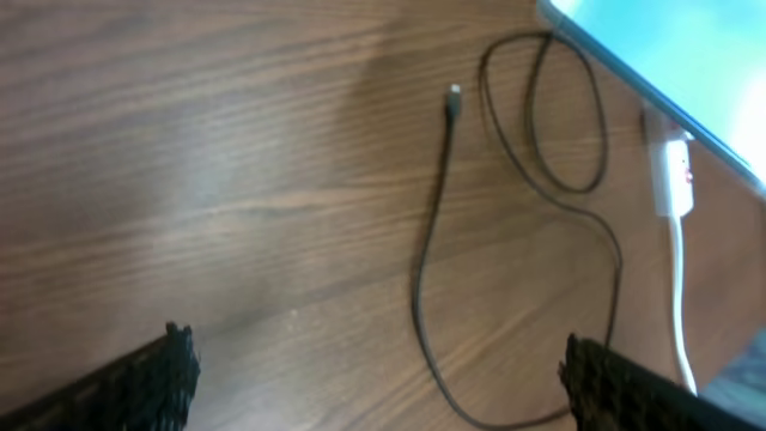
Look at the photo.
What's the spacing between the jaw tips and the phone? Reply in plain English.
I estimate 16.9cm.
